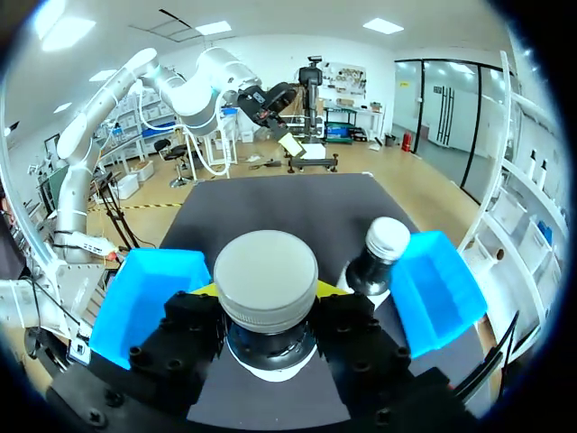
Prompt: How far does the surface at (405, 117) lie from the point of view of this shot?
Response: 3.36 meters

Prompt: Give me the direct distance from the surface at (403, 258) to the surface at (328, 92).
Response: 4.34 meters

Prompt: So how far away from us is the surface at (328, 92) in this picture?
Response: 3.57 meters

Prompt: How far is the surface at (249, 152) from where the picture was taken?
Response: 3.20 meters

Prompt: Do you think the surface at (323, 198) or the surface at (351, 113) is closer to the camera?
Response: the surface at (323, 198)

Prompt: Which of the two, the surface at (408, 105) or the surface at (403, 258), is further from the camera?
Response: the surface at (408, 105)

